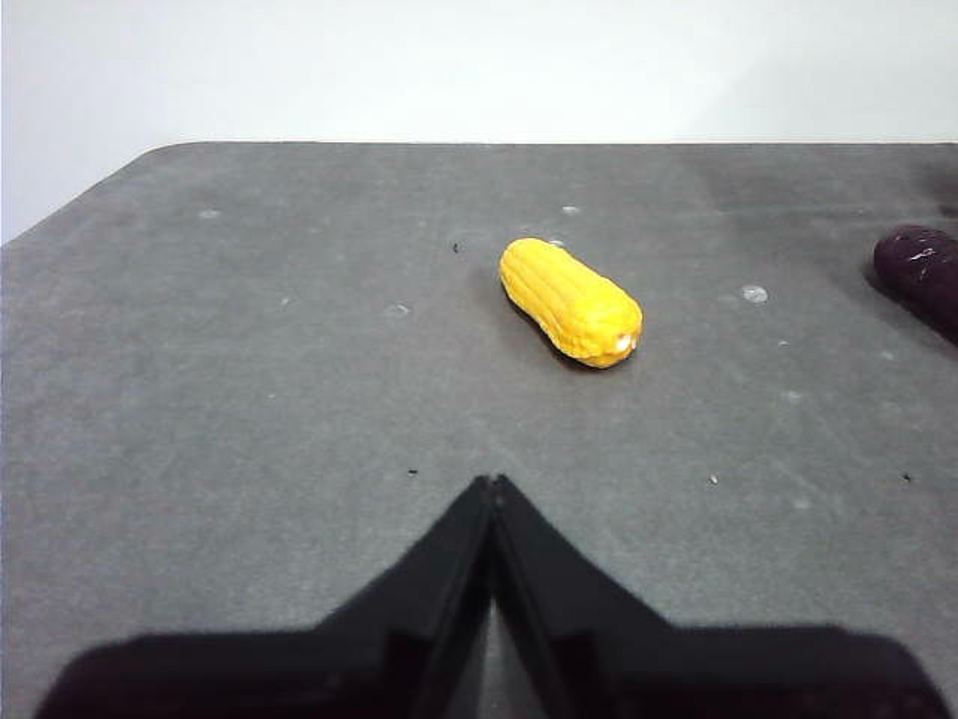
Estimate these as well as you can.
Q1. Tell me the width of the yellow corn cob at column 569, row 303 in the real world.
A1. About 0.048 metres, judging by the image.

